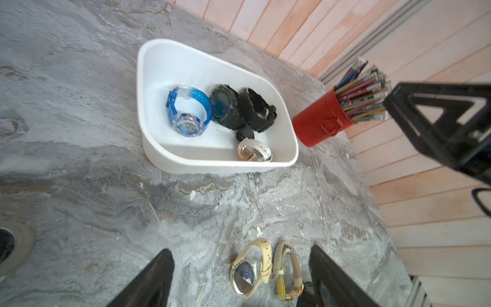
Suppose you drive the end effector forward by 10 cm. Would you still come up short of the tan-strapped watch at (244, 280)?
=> no
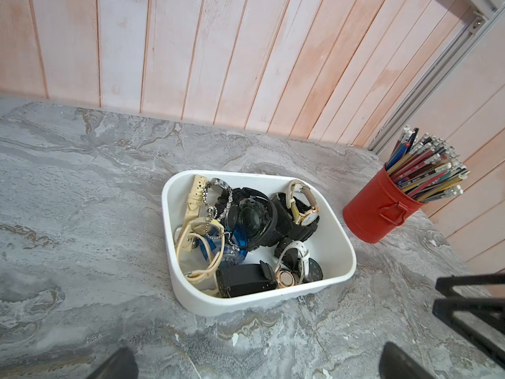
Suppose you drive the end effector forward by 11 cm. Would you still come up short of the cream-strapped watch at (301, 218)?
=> yes
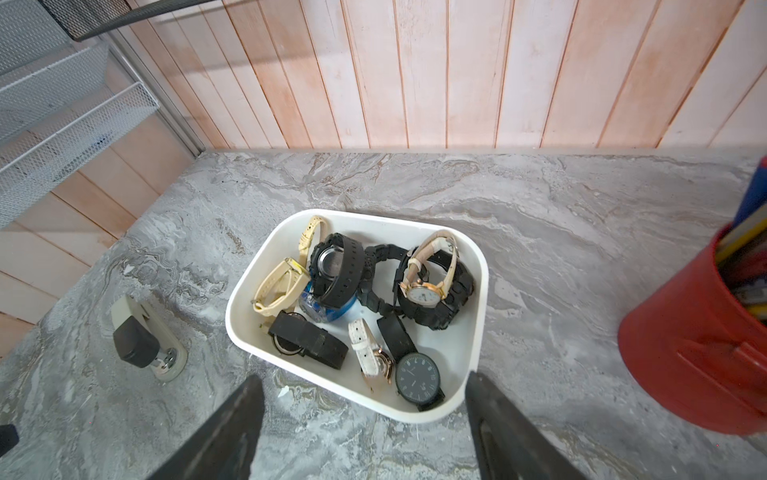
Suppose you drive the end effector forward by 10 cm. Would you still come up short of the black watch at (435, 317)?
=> yes
